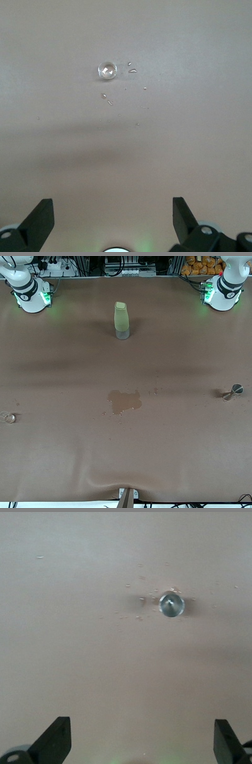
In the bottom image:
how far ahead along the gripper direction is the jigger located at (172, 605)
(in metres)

I'd say 0.335 m.

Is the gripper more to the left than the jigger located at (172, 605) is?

Yes.

